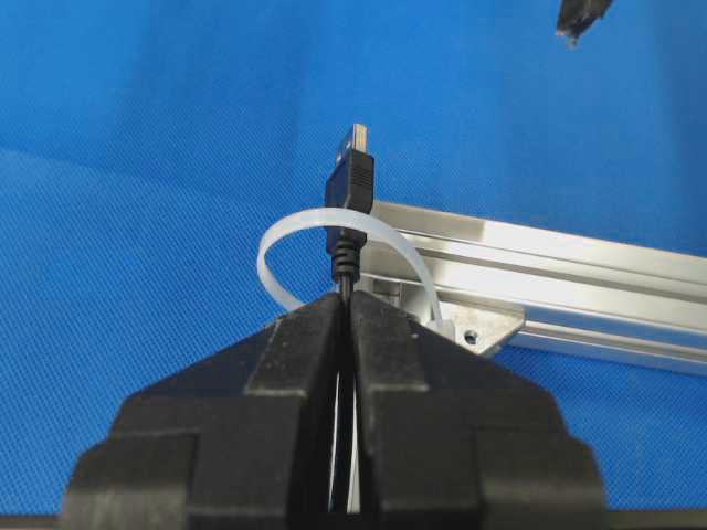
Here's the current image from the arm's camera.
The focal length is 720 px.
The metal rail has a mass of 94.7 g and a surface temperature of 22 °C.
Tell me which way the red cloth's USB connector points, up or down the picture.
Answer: Up, but the cloth is blue
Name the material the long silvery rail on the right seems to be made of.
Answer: Metal, likely aluminium
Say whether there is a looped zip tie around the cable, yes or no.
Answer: Yes, a pale, translucent loop goes around the cable.
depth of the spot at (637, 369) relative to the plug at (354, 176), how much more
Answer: 85 millimetres
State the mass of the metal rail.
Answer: 94.7 g
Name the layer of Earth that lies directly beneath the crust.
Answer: The mantle
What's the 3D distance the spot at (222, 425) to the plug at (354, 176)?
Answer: 83 millimetres
